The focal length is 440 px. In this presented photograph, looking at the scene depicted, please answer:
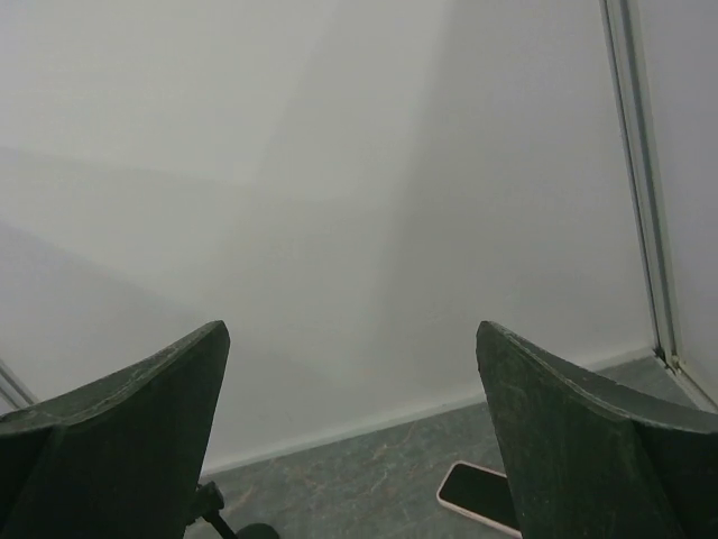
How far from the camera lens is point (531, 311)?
2.456 feet

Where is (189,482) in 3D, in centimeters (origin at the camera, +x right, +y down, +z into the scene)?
(-4.4, 5.6, 11.5)

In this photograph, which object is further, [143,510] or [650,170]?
[650,170]

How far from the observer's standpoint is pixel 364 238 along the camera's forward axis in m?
0.712

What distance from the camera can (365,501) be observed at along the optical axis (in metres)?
0.713

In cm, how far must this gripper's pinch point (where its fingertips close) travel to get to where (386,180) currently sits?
54.5

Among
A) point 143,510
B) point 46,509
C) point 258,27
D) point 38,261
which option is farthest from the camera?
point 38,261

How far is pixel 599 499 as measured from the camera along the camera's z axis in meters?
0.075

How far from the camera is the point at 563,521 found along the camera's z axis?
0.088m

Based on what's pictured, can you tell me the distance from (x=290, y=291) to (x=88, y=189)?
0.366 meters

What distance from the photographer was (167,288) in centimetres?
77.5

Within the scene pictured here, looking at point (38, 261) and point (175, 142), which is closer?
point (175, 142)

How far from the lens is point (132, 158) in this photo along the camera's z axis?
678 millimetres

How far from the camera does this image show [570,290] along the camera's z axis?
28.64 inches

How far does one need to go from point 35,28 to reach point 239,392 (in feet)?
2.197

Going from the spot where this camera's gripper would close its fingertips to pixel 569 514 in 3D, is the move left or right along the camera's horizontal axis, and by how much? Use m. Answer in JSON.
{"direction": "right", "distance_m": 0.044}

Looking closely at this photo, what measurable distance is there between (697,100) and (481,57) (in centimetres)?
25.4

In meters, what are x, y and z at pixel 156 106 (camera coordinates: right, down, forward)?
(-0.296, -0.242, 0.642)

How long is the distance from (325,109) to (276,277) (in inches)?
11.35

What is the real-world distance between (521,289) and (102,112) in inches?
28.05

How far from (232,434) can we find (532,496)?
0.912 m

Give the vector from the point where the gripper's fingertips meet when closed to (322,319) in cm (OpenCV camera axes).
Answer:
(-5.9, 6.6, 63.3)

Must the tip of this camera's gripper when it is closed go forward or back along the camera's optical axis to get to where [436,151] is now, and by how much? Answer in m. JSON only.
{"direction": "forward", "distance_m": 0.496}

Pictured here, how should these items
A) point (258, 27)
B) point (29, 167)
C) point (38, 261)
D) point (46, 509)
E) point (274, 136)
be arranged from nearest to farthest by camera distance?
point (46, 509), point (258, 27), point (274, 136), point (29, 167), point (38, 261)

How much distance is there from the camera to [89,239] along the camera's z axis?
2.440 feet

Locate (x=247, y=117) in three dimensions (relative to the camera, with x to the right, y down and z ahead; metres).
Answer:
(-0.161, -0.225, 0.642)

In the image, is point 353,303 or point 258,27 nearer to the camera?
point 258,27
